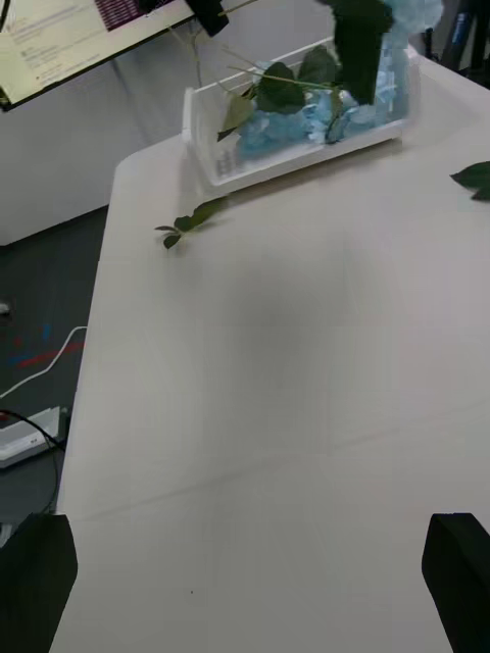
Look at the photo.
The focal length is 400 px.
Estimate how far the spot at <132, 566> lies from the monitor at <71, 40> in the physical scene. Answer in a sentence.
The distance is about 1.924 m.

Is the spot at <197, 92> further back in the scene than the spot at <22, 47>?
no

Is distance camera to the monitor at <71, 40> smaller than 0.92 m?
no

